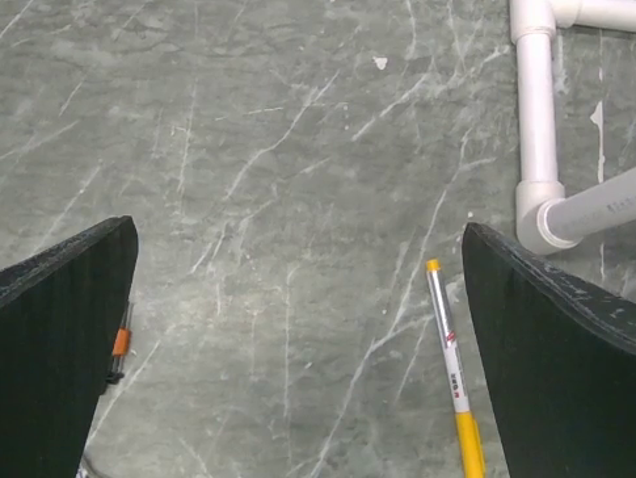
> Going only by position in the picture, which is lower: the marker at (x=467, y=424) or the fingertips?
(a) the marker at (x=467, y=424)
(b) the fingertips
a
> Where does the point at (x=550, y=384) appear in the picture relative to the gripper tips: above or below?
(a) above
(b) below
b
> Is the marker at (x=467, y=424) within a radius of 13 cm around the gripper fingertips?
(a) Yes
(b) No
b
